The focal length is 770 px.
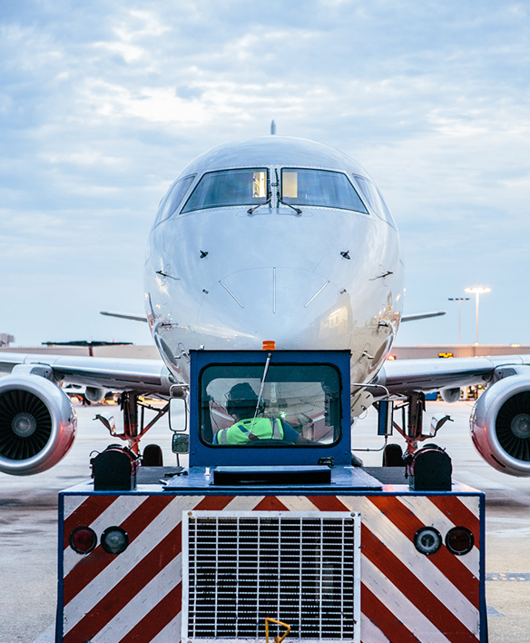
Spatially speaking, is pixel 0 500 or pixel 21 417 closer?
pixel 21 417

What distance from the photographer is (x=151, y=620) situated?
13.6ft

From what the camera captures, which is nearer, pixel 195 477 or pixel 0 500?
pixel 195 477

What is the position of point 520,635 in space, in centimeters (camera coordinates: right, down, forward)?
(191, 234, 576)

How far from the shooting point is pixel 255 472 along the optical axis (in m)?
4.44

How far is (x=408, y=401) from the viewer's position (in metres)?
13.0

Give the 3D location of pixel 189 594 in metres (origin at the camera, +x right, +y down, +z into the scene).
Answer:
(-0.40, 1.44, 4.09)

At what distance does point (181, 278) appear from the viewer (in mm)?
7555

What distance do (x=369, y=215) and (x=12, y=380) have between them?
5.17 m

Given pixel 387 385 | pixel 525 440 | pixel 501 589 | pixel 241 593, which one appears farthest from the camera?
pixel 387 385

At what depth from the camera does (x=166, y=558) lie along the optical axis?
414 cm

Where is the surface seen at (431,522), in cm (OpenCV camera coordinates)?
(90, 108, 415)

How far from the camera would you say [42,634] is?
581 centimetres

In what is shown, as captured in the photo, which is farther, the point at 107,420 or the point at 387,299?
the point at 387,299

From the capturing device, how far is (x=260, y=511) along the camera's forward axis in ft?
13.4

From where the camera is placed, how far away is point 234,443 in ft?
17.4

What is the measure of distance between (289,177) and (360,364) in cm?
213

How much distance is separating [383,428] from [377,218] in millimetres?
3574

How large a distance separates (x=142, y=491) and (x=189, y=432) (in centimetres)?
106

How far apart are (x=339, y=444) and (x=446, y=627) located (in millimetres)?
1425

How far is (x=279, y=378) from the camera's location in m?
5.28

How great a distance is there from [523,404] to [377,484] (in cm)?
564

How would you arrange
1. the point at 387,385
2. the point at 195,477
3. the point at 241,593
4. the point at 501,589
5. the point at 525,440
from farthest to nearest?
the point at 387,385 → the point at 525,440 → the point at 501,589 → the point at 195,477 → the point at 241,593
